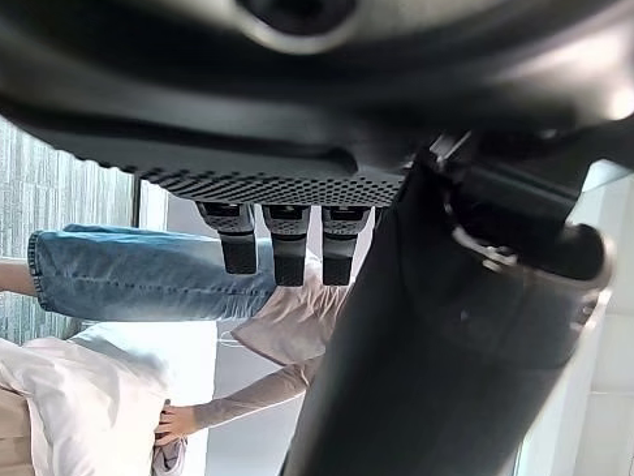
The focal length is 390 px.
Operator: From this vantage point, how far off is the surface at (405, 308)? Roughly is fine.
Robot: 7 centimeters.
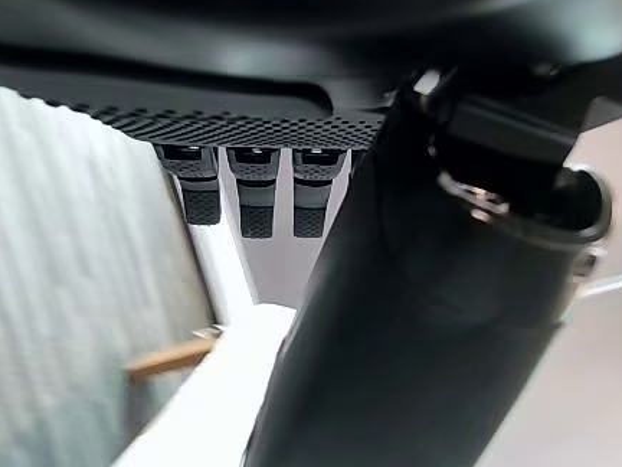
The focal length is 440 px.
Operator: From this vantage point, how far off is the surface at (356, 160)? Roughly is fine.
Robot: 16 centimeters.
